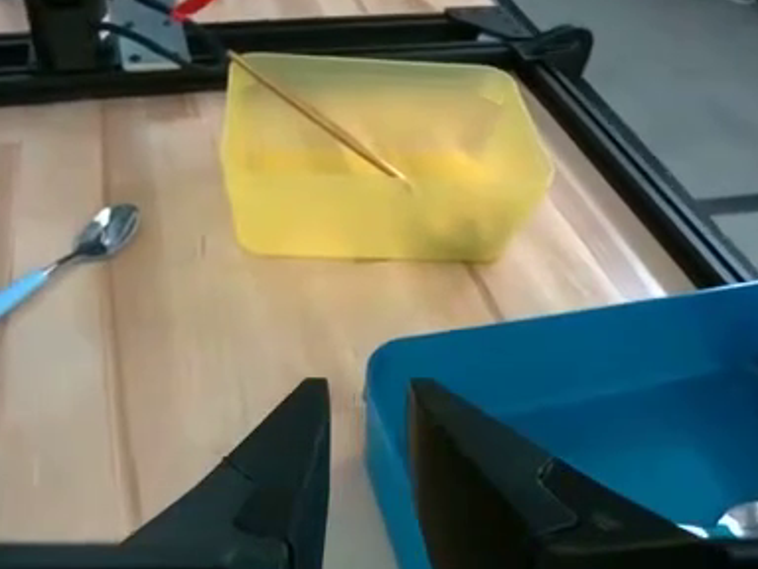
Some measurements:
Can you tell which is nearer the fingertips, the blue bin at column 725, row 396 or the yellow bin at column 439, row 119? blue bin
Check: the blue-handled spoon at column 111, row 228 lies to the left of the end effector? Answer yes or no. Yes.
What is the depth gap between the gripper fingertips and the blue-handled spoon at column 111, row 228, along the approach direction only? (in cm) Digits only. 27.6
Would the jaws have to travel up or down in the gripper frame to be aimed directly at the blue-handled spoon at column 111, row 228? down
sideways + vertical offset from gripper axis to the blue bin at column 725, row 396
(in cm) right by 20.7; down by 11.4
